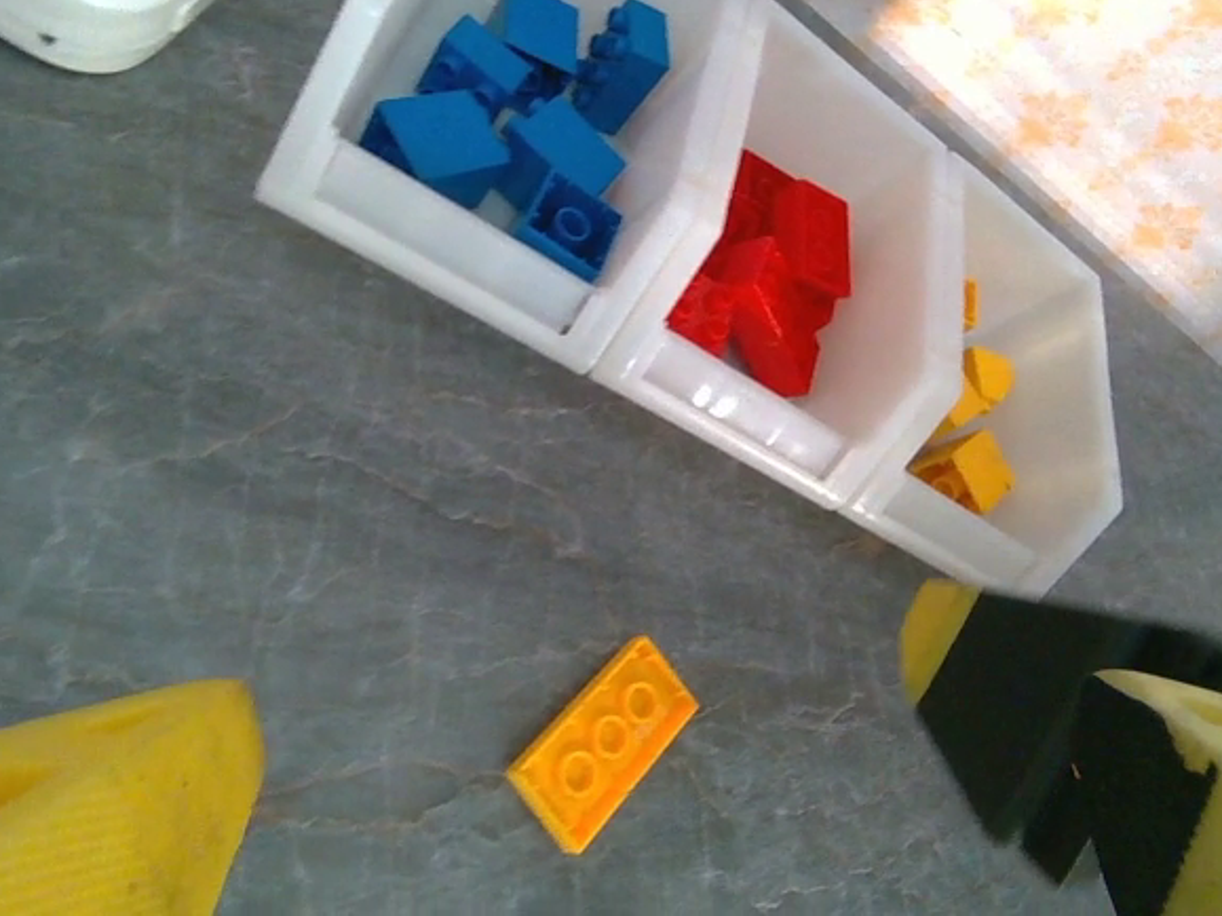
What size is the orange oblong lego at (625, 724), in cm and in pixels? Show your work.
Physical size ≈ 6.5 cm
Edges: (539, 816), (674, 674)
Size in pixels = sqrt((674 - 539)^2 + (816 - 674)^2) = 196 px
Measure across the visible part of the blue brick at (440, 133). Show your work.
Physical size ≈ 4.5 cm
Edges: (386, 102), (502, 170)
Size in pixels = sqrt((502 - 386)^2 + (170 - 102)^2) = 134 px
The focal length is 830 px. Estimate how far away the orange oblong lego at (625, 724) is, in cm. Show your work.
Distance = focal length * physical size / size in pixels = 830 * 6.5 / 196 = 27.5 cm
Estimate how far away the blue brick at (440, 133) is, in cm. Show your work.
Distance = focal length * physical size / size in pixels = 830 * 4.5 / 134 = 27.9 cm
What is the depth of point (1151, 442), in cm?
58.4
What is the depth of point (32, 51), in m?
0.248
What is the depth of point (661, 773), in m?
0.285
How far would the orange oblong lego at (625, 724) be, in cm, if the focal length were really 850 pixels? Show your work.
Distance = focal length * physical size / size in pixels = 850 * 6.5 / 196 = 28.2 cm
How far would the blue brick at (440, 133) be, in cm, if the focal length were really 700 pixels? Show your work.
Distance = focal length * physical size / size in pixels = 700 * 4.5 / 134 = 23.5 cm
